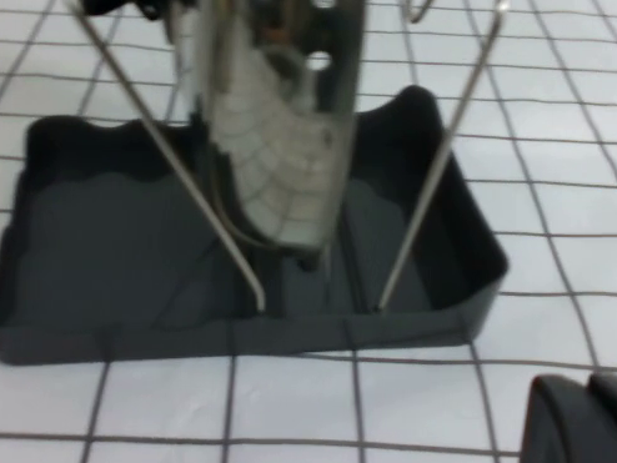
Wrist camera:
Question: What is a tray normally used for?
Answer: A tray is used for holding or carrying things.

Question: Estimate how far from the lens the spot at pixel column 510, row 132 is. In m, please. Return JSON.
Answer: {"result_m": 0.438}

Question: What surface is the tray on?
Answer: A white surface with dark grid lines

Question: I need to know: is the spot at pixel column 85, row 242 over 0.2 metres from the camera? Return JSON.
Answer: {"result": true}

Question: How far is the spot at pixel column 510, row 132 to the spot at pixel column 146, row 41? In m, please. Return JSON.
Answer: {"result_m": 0.239}

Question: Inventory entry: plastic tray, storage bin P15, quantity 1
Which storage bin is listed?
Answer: Bin P15

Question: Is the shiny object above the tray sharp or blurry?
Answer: The shiny object looks blurry.

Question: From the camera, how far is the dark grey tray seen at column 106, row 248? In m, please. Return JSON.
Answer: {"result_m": 0.343}

